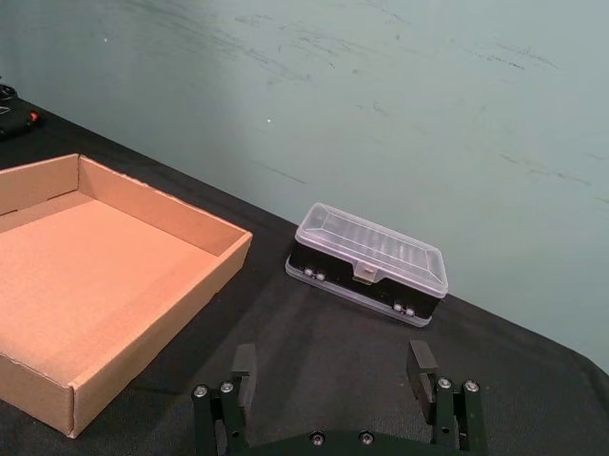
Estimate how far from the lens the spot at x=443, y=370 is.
13.0 in
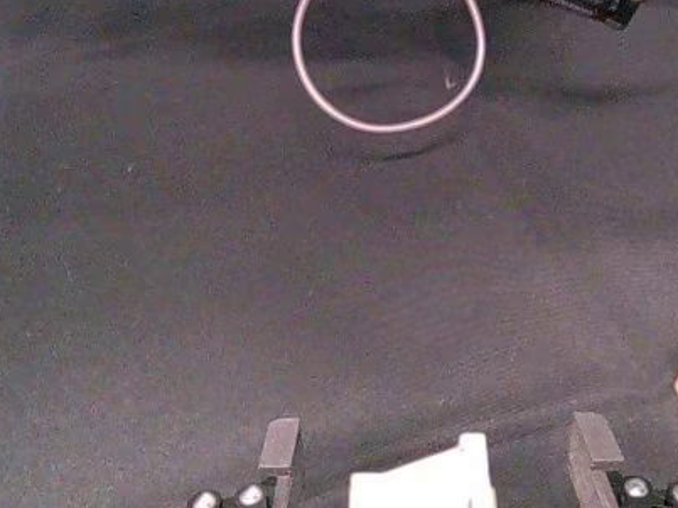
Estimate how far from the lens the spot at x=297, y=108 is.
13.1 in
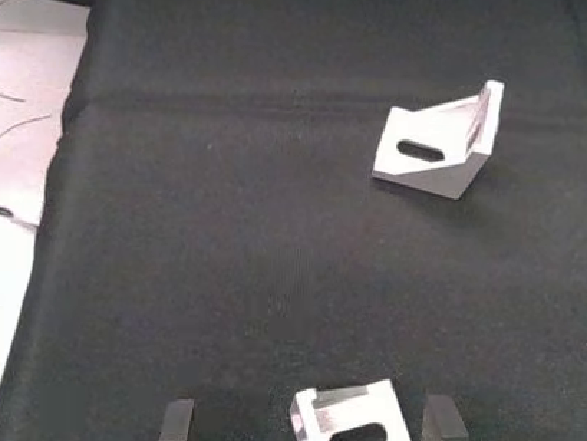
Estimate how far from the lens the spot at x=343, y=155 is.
10.2 in
